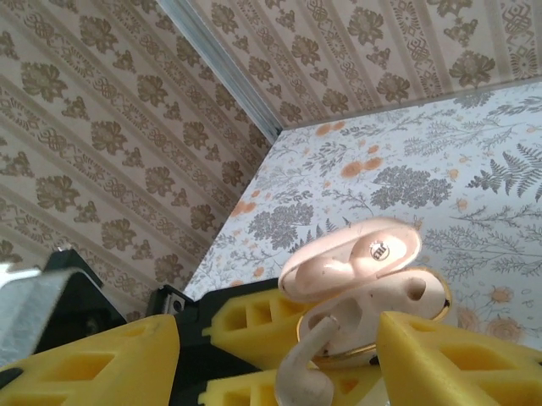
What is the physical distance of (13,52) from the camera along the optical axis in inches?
21.39

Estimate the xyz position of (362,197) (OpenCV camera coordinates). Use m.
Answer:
(0.149, -0.009, 0.552)

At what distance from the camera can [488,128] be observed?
49.0 cm

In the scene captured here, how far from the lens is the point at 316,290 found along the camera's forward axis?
0.125 meters

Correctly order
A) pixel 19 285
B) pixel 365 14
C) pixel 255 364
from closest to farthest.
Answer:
pixel 19 285 → pixel 255 364 → pixel 365 14

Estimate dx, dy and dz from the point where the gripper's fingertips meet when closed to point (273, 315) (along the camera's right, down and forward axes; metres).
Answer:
(-0.001, 0.010, 0.040)

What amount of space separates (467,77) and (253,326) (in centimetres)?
62.5

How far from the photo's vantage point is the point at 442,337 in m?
0.073

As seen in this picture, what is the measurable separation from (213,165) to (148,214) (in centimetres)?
20.1

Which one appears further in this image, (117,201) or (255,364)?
(117,201)

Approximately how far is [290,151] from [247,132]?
0.540 feet

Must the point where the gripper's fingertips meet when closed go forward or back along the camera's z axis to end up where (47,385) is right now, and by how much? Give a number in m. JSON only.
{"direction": "back", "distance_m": 0.035}

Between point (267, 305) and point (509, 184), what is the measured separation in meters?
0.415

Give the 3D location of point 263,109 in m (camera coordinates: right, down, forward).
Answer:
(-0.026, -0.251, 0.889)

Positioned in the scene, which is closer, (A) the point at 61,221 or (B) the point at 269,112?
(A) the point at 61,221

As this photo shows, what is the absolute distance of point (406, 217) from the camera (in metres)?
0.475

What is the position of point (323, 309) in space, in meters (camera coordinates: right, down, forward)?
(0.018, 0.039, 0.119)

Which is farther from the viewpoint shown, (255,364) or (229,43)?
(229,43)

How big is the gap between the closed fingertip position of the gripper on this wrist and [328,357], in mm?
26

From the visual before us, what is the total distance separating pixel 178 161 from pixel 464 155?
1.859ft

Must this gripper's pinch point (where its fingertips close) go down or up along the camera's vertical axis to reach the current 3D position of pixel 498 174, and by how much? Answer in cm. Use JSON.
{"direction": "up", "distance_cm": 7.3}

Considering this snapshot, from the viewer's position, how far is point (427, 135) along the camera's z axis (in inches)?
21.81

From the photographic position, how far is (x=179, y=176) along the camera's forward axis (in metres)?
0.755

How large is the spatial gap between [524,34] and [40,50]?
78.2 cm

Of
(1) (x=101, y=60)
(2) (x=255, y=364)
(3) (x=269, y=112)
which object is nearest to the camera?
(2) (x=255, y=364)

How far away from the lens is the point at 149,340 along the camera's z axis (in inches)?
2.95

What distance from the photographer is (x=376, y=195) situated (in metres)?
0.536
